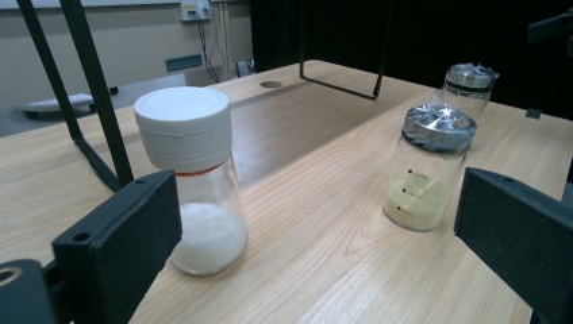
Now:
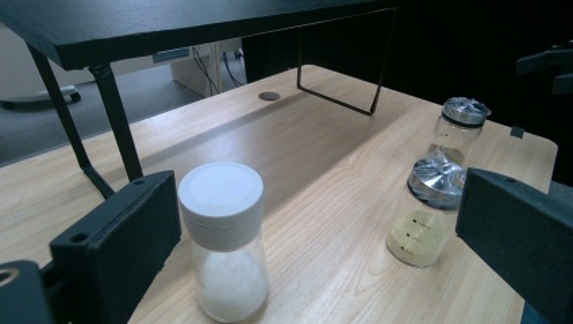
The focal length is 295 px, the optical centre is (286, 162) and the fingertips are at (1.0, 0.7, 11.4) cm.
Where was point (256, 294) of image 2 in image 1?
[231, 246]
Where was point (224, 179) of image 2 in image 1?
[185, 94]
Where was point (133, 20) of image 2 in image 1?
out of view
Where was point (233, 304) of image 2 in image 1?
[202, 250]
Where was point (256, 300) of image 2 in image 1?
[230, 252]
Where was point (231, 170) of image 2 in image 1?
[196, 89]
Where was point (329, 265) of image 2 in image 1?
[317, 227]
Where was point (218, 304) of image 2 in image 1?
[185, 249]
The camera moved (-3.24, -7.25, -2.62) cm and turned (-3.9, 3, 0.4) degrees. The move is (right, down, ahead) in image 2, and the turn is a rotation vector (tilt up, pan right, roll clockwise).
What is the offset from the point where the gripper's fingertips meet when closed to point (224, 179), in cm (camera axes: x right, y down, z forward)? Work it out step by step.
Match in image 1: (185, 94)
Lens distortion: small
Corrected for the turn = (185, 94) rotated by (3.9, -3, -0.4) degrees = (165, 72)
Disparity in y = 72 - 179 = -107 px
Pixels from centre = 72 - 162 = -90 px
Depth = (focal length * move down - pixels from centre * move ahead) / disparity = (295 * (-7.25) - (-90) * (-2.62)) / (-107) = (-2138.75 - 235.8) / (-107) = -2374.55 / (-107) = 22.2 cm
Right of the camera = (x - centre x) * depth / focal length = (224 - 286) * 22.2 / 295 = -4.7 cm
Down from the camera = (y - centre y) * depth / focal length = (179 - 162) * 22.2 / 295 = 1.3 cm
From the fingertips = (right, down, depth) - fingertips = (-4.7, 1.3, 22.2) - (1.0, 0.7, 11.4) = (-5.7, 0.6, 10.8) cm
Between the fingers? no
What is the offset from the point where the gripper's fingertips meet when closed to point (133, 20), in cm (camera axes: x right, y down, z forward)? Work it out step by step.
Match in image 1: out of view, so can't triangulate
Depth: about 27.0 cm
Right of the camera: about -14.2 cm
Down from the camera: about -13.1 cm
From the fingertips = (right, down, depth) - fingertips = (-14.2, -13.1, 27.0) - (1.0, 0.7, 11.4) = (-15.2, -13.8, 15.6) cm
Between the fingers? no
